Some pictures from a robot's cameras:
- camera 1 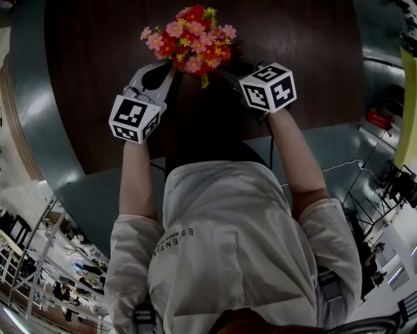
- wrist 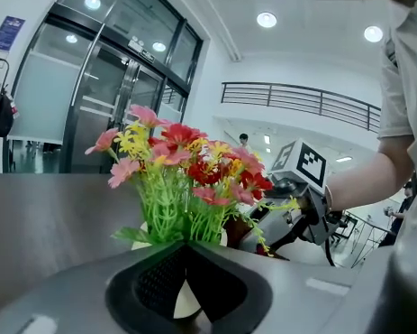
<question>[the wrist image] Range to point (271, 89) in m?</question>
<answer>Depth: 3.69 meters.</answer>
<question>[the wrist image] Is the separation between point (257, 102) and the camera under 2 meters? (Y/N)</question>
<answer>N</answer>
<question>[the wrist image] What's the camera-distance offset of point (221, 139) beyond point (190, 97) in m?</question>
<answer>About 1.87 meters.</answer>
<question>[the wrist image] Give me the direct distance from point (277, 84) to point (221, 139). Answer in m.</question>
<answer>They're about 2.66 meters apart.</answer>
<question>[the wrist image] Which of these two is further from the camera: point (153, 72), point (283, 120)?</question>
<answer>Point (283, 120) is further.</answer>
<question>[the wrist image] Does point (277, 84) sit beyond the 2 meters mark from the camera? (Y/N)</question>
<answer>Y</answer>
